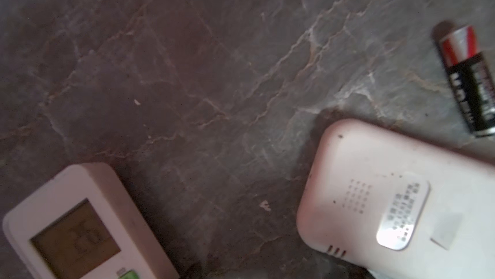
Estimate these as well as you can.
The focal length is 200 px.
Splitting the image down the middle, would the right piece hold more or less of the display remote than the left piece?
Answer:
Less
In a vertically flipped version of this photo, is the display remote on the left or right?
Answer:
Left
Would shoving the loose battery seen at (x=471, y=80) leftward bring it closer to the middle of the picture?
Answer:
Yes
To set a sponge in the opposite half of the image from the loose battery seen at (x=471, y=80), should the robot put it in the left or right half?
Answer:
Left
